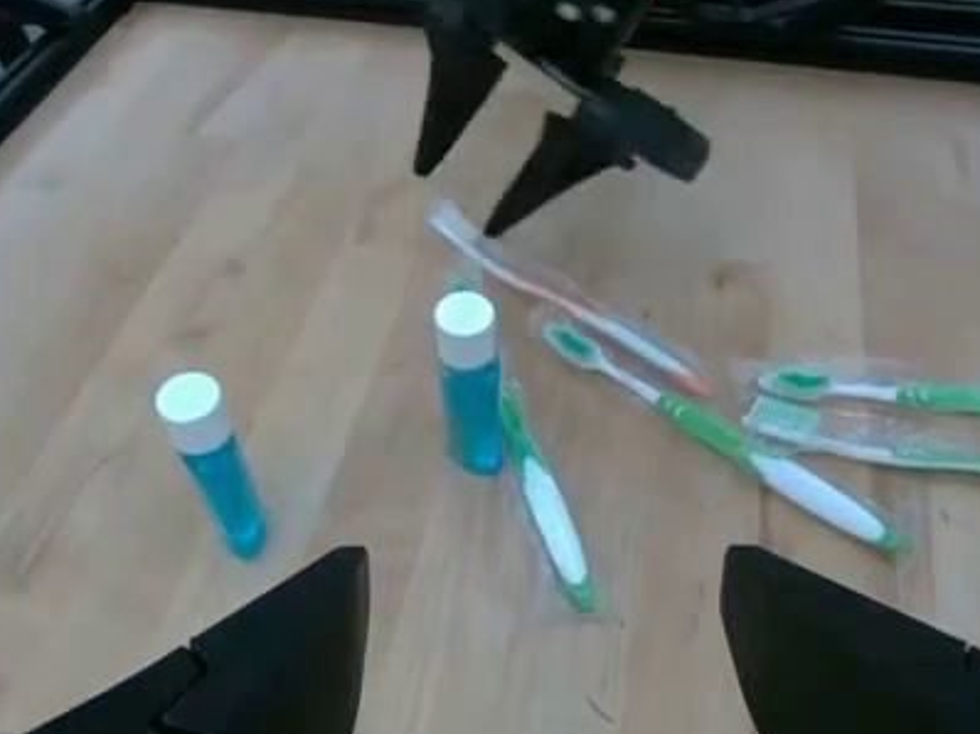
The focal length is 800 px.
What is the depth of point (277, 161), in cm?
49.5
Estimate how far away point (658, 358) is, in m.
0.394
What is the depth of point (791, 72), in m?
0.537
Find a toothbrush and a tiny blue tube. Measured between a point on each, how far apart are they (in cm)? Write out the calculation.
Toothbrush: at (784, 474), depth ≈ 35.0 cm
Tiny blue tube: at (193, 410), depth ≈ 27.3 cm
Difference in the image plane ≈ 23.4 cm
Depth difference = 35.0 - 27.3 = 7.7 cm
Total distance = √(difference in the image plane² + depth difference²) = √(23.4² + 7.7²) = 24.6 cm
